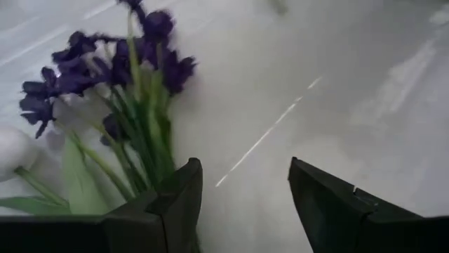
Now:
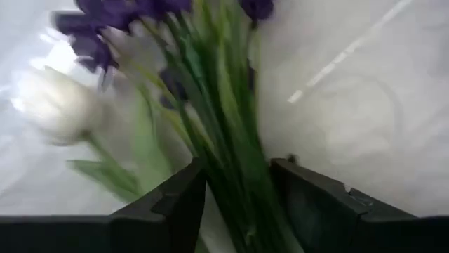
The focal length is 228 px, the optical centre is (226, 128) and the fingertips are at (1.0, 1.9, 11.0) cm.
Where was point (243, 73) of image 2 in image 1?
[164, 121]
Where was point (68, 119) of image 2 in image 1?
[9, 154]
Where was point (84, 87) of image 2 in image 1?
[24, 133]
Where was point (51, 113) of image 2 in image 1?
out of view
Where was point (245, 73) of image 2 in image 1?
[165, 122]
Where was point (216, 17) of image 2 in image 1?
[148, 88]
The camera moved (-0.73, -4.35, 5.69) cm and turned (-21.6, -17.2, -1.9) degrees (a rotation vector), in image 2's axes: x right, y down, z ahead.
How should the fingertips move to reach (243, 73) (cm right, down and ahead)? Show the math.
In image 1: (164, 121)
Lens distortion: small
Without the rotation = (164, 121) rotated by (21.6, 17.2, 1.9) degrees = (234, 30)
Shift in y = 30 − 73 = -43 px
Pixels from centre = 30 − 128 = -98 px
Depth = (focal length × move down − pixels from centre × move ahead) ÷ shift = (228 × (-4.35) − (-98) × 5.69) ÷ (-43) = (-991.8 − (-557.62)) ÷ (-43) = -434.18 ÷ (-43) = 10.1 cm
Right of the camera = (x − centre x) × depth ÷ focal length = (243 − 226) × 10.1 ÷ 228 = 0.8 cm
Down from the camera = (y − centre y) × depth ÷ focal length = (73 − 128) × 10.1 ÷ 228 = -2.4 cm
From the fingertips = (right, down, depth) − fingertips = (0.8, -2.4, 10.1) − (1.0, 1.9, 11.0) = (-0.2, -4.3, -0.9) cm
Between the fingers? no
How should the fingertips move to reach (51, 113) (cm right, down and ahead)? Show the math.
In image 1: out of view, so can't triangulate
Depth by eye ≈ 10.2 cm
Right of the camera = (x − centre x) × depth ÷ focal length = (51 − 226) × 10.2 ÷ 228 = -7.8 cm
Down from the camera = (y − centre y) × depth ÷ focal length = (113 − 128) × 10.2 ÷ 228 = -0.7 cm
From the fingertips = (right, down, depth) − fingertips = (-7.8, -0.7, 10.2) − (1.0, 1.9, 11.0) = (-8.8, -2.6, -0.8) cm
Between the fingers? no
